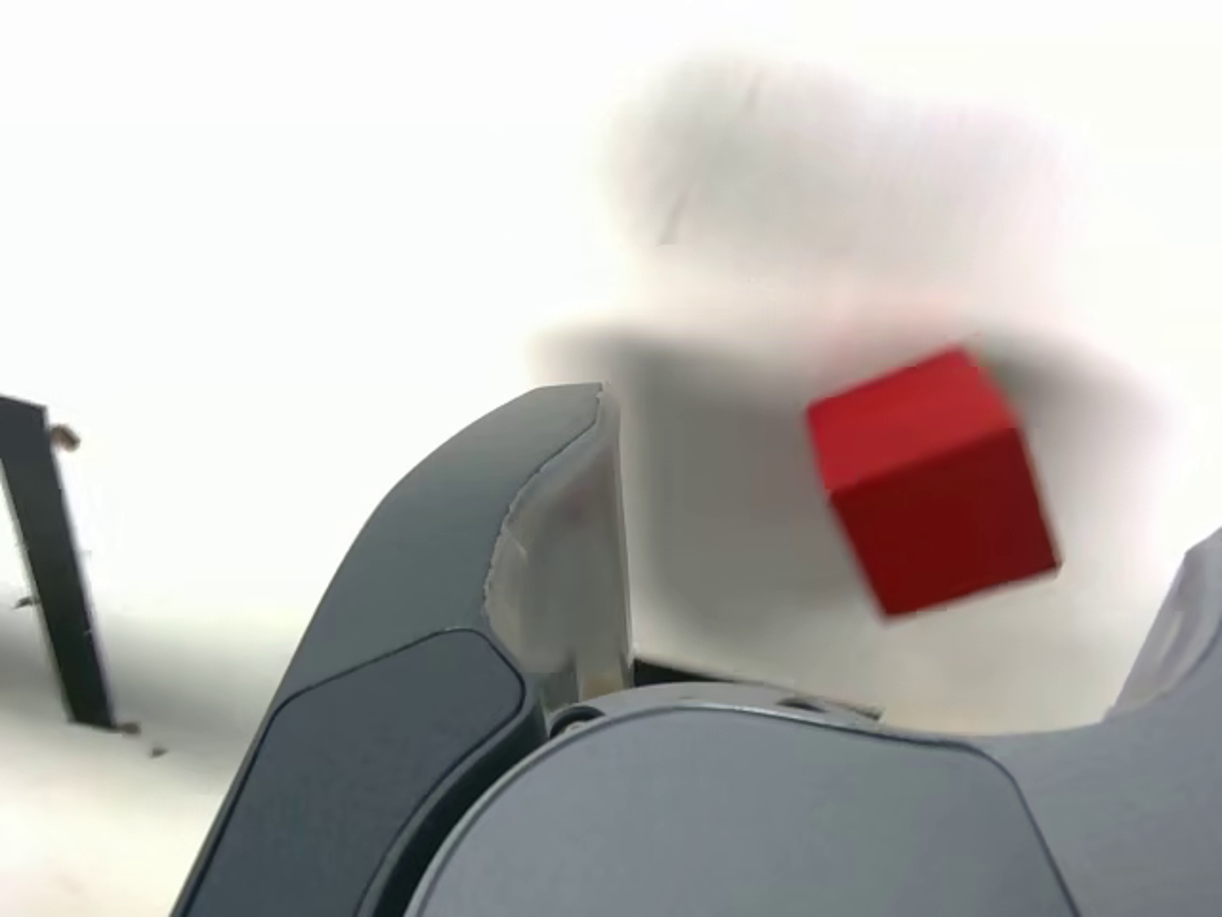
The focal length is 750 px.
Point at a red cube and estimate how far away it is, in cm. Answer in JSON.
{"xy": [930, 480], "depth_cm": 14.8}
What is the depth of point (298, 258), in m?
0.182
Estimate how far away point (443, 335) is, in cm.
18.8
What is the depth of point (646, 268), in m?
0.173
